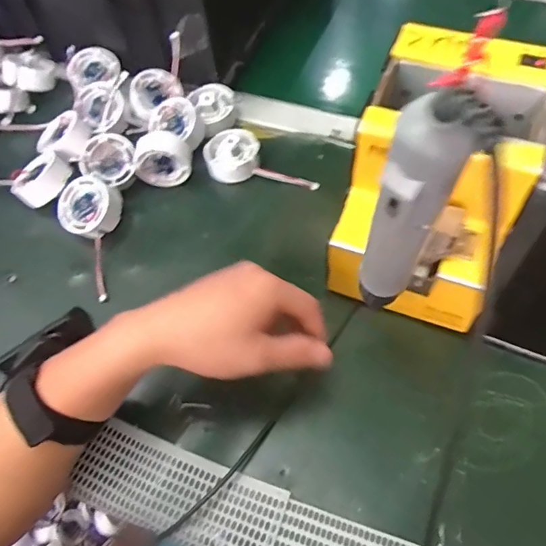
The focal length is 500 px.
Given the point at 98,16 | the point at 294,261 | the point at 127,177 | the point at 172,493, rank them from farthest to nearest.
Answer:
the point at 98,16 > the point at 127,177 > the point at 294,261 > the point at 172,493

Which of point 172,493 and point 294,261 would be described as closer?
point 172,493

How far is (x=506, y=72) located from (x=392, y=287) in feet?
0.60

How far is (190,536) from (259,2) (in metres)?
0.59

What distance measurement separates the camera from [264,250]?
1.559 ft

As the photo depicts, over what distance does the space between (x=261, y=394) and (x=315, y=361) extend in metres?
0.07

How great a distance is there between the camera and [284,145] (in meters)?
0.53

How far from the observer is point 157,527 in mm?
351

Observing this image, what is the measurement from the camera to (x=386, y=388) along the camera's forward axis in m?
0.41

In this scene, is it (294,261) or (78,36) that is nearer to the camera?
(294,261)

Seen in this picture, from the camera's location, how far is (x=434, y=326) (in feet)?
1.37

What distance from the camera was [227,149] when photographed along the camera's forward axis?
0.51 meters

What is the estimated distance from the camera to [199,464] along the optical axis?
37.3 cm

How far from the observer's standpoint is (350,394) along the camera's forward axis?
413mm

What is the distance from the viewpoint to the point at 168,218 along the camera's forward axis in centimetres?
51.1

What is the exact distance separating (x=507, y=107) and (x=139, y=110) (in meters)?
0.38

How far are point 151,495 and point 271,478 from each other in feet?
0.29

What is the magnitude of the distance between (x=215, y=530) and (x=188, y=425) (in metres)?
0.08

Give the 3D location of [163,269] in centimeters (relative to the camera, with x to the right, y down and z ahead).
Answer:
(-10.5, -0.3, 47.6)

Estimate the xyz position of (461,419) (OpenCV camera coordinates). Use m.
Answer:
(0.147, 0.114, 0.380)

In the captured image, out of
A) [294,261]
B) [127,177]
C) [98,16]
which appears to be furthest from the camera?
[98,16]

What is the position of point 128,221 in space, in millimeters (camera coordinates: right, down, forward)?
(-146, -52, 503)
